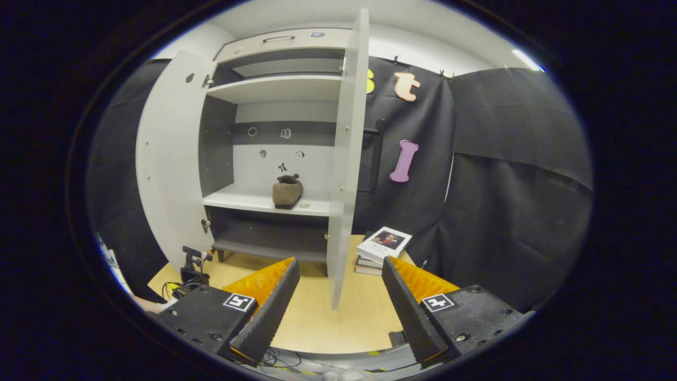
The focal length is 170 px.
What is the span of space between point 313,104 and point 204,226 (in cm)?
72.2

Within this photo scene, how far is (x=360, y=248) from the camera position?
0.662 meters

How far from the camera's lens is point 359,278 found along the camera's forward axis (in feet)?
1.915

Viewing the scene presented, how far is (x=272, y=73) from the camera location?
21.99 inches

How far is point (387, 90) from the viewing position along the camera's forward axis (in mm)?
859

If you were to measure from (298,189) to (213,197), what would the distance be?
336 mm

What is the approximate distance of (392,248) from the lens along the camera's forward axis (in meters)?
0.648

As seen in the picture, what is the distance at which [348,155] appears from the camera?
0.691ft

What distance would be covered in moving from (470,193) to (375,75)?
101.7cm

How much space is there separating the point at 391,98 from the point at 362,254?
1023 millimetres

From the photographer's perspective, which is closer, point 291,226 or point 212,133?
point 212,133

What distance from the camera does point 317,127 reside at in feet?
2.278

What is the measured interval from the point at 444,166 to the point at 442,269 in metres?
0.798

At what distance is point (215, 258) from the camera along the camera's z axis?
1.784ft

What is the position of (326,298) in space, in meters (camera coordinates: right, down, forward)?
(-0.045, 0.398, 0.470)

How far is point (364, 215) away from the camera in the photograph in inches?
41.56

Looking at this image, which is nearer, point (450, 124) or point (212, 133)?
point (212, 133)

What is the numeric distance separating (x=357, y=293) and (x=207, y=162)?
0.773 m

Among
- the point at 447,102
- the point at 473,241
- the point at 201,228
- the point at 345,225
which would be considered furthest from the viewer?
the point at 447,102

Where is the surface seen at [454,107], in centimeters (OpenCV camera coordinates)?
(78.1, -67.0, 80.3)

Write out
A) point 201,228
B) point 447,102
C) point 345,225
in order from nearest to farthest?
point 345,225 < point 201,228 < point 447,102

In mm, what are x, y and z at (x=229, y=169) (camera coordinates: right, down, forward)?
(-515, -131, 661)
